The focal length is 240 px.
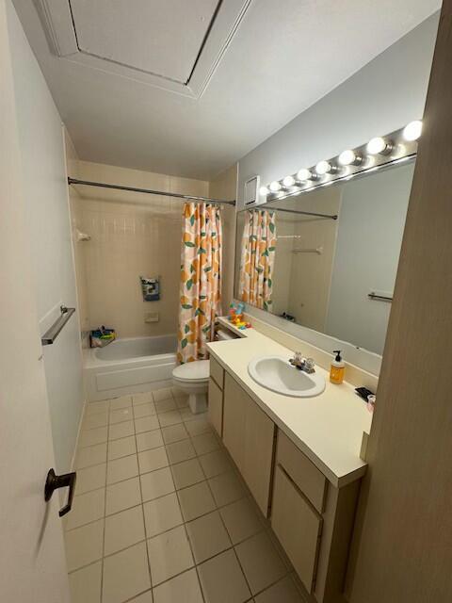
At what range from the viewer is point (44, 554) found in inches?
21.0

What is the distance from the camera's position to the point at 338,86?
131cm

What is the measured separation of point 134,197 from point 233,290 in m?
1.62

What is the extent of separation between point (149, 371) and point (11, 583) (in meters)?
2.16

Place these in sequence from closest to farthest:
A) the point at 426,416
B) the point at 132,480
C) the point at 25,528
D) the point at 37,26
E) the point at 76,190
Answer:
1. the point at 25,528
2. the point at 426,416
3. the point at 37,26
4. the point at 132,480
5. the point at 76,190

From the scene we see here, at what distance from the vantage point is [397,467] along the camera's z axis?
677 millimetres

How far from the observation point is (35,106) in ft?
3.87

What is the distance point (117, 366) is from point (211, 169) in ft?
7.54

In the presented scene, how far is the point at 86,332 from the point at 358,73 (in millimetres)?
3007

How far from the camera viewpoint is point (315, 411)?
3.34 feet

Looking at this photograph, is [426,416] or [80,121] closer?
[426,416]

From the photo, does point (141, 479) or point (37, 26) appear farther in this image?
point (141, 479)

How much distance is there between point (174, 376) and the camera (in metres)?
2.06

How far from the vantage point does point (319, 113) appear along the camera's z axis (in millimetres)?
1440

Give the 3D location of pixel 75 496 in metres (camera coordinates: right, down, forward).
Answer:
(-0.89, 1.15, 1.41)

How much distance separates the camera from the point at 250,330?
2072 mm

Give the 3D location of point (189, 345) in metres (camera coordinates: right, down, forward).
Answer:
(-0.39, 0.47, 2.54)

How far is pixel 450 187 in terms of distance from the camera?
550 millimetres

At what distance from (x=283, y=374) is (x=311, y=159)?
1.38 meters

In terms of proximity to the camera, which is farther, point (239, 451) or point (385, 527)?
point (239, 451)

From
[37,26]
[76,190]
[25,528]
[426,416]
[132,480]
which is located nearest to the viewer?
[25,528]

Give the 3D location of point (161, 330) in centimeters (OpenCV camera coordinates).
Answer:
(-88, 39, 325)

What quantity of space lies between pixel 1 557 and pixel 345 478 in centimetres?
81
